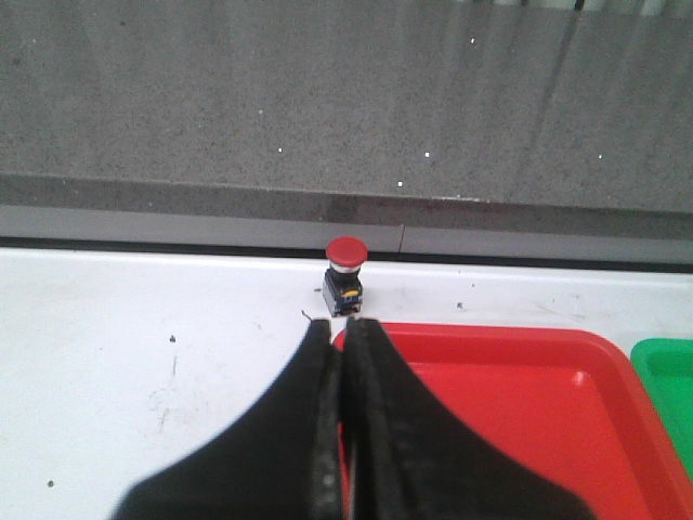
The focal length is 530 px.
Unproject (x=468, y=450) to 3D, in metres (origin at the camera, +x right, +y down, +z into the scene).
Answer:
(0.016, 0.028, 0.070)

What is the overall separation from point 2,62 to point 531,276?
2.286ft

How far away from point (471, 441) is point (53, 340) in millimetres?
494

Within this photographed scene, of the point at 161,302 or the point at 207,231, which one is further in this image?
the point at 207,231

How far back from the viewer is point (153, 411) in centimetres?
43.2

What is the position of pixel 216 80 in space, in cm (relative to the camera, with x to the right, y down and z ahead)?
(-16.7, -19.7, 67.9)

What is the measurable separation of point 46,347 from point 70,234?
0.443 ft

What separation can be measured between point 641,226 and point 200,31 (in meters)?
0.650

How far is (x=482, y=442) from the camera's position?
0.072m

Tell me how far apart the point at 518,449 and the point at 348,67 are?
20.88 inches

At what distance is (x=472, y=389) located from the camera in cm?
46.4

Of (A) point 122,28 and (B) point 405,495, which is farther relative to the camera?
(A) point 122,28

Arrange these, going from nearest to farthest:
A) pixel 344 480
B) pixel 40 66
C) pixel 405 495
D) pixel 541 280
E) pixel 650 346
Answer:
pixel 405 495 < pixel 344 480 < pixel 650 346 < pixel 541 280 < pixel 40 66

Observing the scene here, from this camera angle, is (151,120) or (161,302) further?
(151,120)

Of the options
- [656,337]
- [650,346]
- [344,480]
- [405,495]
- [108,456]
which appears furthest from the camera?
[656,337]

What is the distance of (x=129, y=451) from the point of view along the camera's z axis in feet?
1.330

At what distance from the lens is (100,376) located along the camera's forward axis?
0.452 m

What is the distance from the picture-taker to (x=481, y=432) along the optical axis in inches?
17.05

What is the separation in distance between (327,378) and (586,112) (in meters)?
0.689

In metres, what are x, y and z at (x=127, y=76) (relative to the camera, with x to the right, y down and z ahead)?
(-0.275, -0.200, 0.670)

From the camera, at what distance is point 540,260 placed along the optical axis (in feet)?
1.975

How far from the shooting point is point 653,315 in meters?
0.551

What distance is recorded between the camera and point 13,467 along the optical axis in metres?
0.390
